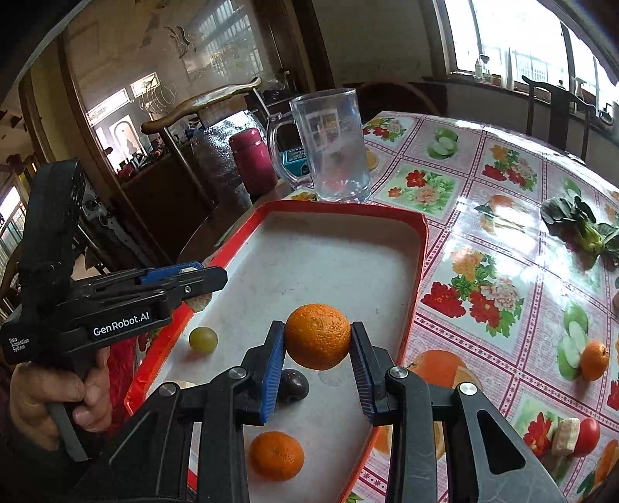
Planning a pinch grasp: is the orange located at <317, 332> narrower than the 2 in finger gap? True or false?
True.
In this picture, how far from the camera is the tray (inches)?
That's 9.4 in.
